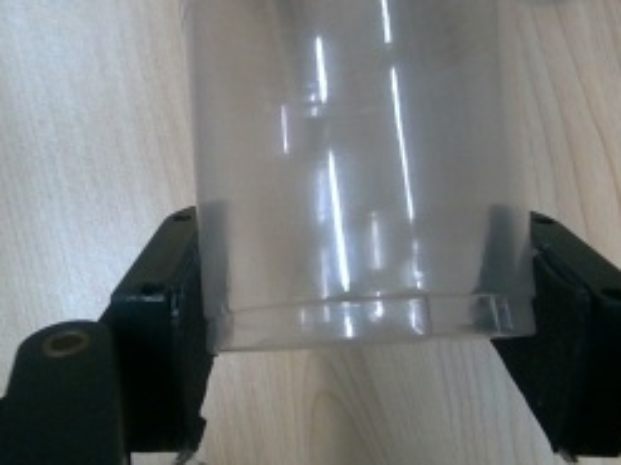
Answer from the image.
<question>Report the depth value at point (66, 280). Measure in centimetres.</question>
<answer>19</answer>
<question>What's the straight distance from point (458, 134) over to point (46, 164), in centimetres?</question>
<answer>16</answer>
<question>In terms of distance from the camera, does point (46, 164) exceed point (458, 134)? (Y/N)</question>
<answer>Y.</answer>
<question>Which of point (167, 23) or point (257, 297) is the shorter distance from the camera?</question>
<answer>point (257, 297)</answer>
